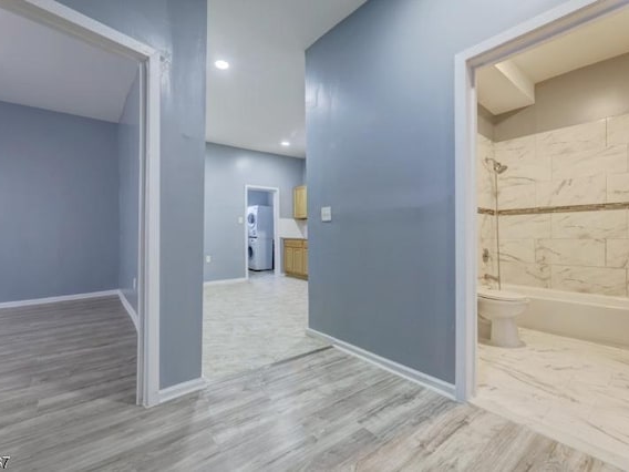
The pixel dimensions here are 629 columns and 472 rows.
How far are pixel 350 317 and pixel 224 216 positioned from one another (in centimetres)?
401

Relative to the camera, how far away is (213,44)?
262cm

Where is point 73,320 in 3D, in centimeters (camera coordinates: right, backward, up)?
(-258, -311, -91)

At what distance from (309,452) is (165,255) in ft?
3.96

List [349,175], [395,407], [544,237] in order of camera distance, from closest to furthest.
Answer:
[395,407] → [349,175] → [544,237]

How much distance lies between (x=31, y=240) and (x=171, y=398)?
12.1 ft

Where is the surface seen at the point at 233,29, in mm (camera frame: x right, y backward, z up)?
(-671, -2425, 1689)

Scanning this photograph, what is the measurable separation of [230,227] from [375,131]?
4197 mm

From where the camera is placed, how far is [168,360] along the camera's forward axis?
1663mm

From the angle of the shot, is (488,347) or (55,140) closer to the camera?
(488,347)

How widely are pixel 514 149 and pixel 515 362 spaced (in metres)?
2.36

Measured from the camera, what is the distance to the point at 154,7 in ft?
5.24

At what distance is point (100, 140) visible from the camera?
4277 millimetres

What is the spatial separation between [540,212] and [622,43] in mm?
1505

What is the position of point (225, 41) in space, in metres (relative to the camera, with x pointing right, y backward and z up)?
(-0.78, -2.57, 1.69)

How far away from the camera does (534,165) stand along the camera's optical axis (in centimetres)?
328

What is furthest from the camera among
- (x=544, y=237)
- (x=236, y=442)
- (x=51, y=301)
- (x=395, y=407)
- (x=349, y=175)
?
(x=51, y=301)

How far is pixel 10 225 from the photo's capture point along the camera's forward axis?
3.64 m

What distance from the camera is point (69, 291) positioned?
404 centimetres

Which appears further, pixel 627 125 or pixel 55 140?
pixel 55 140

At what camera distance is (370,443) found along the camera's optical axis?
1348 mm

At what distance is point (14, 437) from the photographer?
134 centimetres

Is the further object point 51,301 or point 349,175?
point 51,301
